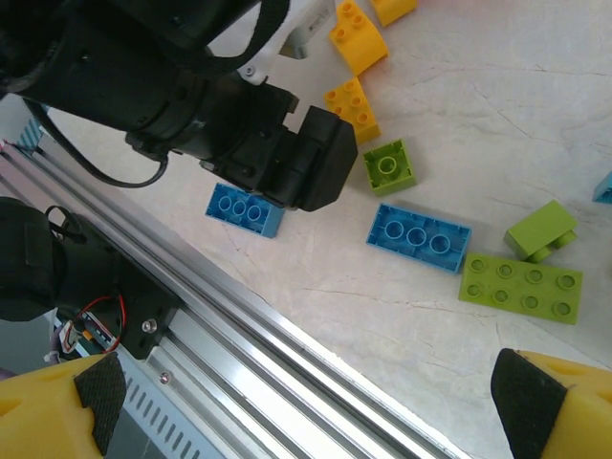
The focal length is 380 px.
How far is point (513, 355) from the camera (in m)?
0.085
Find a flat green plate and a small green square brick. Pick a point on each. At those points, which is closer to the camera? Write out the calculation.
Flat green plate: pixel (522, 287), depth ≈ 22.6 cm
Small green square brick: pixel (387, 165), depth ≈ 28.2 cm
Compare the depths: 22.6 < 28.2
Answer: flat green plate
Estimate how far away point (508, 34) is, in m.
0.279
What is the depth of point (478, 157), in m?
0.270
